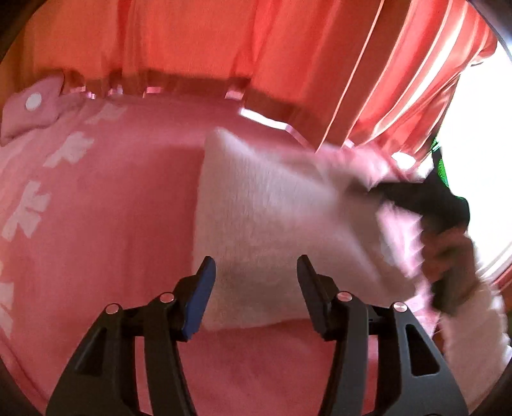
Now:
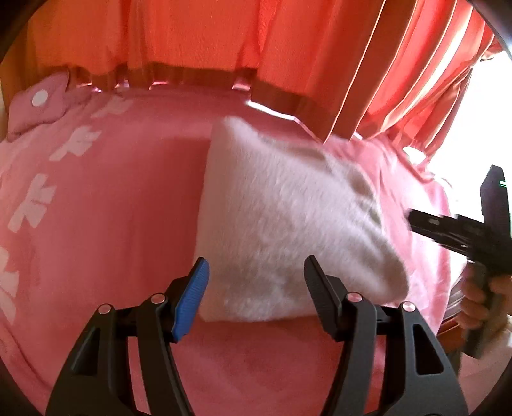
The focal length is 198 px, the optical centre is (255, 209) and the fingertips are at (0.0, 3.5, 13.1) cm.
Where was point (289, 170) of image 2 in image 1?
[279, 177]
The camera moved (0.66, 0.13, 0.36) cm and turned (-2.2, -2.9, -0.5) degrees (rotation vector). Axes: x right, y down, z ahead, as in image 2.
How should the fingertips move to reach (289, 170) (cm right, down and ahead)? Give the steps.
Same point in image 1: (279, 177)
Lens distortion: small
With the camera's turn undone = (279, 177) rotated by (2.2, 2.9, 0.5) degrees = (290, 169)
Disparity in x = 290 - 289 = 1 px, too small to triangulate
Depth: about 19.0 cm
Right of the camera: about 3.3 cm
Down from the camera: about -3.9 cm
From the fingertips = (right, down, depth) - fingertips = (3.3, -3.9, 19.0) - (0.0, 3.5, 13.1) = (3.3, -7.4, 5.9) cm
Between the fingers? no
